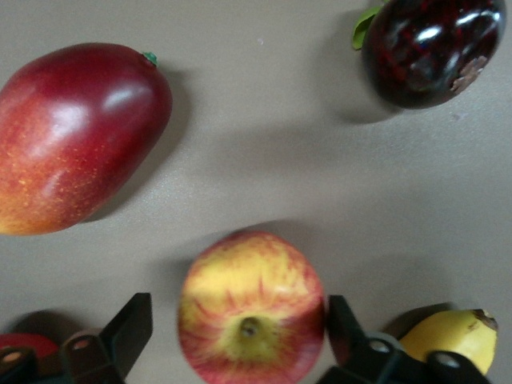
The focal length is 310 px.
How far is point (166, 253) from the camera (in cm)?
19.4
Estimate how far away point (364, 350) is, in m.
0.10
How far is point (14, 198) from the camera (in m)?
0.14
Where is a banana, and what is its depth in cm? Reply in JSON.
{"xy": [466, 332], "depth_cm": 17.3}
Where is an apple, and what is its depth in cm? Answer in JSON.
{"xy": [251, 311], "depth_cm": 13.1}
